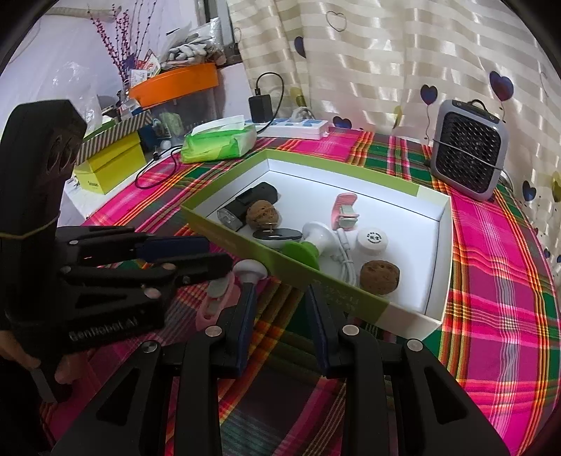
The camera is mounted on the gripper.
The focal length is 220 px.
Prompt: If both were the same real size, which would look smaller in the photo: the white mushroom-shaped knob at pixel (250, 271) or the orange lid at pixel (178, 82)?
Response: The orange lid

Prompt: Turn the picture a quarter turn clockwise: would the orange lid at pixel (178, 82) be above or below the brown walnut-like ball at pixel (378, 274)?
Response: Above

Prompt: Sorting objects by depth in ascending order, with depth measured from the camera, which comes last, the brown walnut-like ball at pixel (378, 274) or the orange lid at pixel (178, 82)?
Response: The orange lid

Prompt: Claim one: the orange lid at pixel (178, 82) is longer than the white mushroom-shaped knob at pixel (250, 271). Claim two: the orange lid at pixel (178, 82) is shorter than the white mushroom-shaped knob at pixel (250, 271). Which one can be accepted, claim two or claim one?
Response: Claim one

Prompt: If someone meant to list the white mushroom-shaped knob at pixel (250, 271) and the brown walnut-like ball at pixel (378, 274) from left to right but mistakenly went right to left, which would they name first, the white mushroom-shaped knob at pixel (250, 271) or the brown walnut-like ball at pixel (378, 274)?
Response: The brown walnut-like ball

